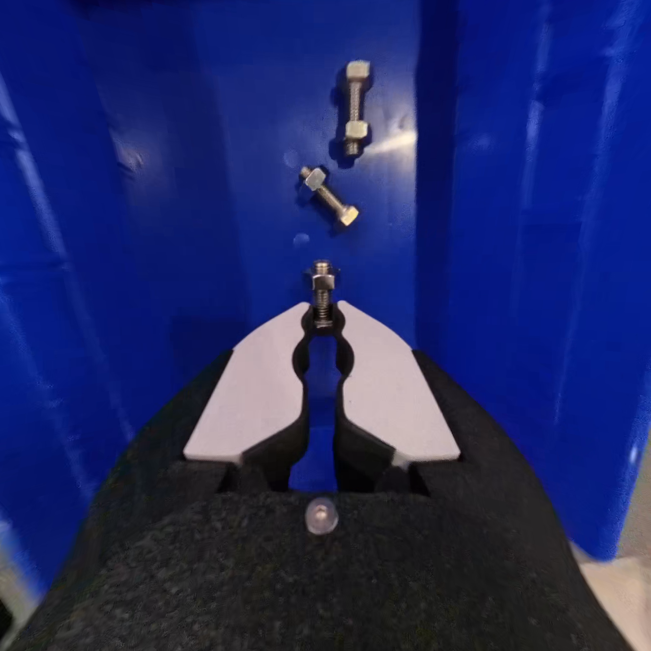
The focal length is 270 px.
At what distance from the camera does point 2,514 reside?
8.9 centimetres

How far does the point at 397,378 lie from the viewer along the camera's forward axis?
0.083 meters

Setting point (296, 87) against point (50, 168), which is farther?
point (296, 87)

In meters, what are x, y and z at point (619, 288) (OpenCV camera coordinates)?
(0.094, -0.012, 0.088)

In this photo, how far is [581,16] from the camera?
0.284ft

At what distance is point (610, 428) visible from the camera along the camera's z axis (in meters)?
0.097

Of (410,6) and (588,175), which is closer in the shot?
(588,175)

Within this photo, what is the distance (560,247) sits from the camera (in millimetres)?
104

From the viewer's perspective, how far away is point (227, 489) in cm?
6.0

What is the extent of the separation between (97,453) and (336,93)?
20.8 cm

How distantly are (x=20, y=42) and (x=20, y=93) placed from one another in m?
0.020

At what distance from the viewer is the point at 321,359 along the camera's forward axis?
0.186 m

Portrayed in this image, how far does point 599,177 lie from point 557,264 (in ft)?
0.099

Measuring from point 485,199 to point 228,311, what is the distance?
0.513 ft

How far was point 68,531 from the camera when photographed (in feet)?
0.350

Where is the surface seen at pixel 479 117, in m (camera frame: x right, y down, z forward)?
(0.075, -0.101, 0.133)

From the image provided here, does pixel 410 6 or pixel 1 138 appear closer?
pixel 1 138

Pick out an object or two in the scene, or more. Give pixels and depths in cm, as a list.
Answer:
- bin walls [528,246]: 11.7 cm
- steel bolt [322,292]: 13.0 cm
- blue bin [140,176]: 14.8 cm
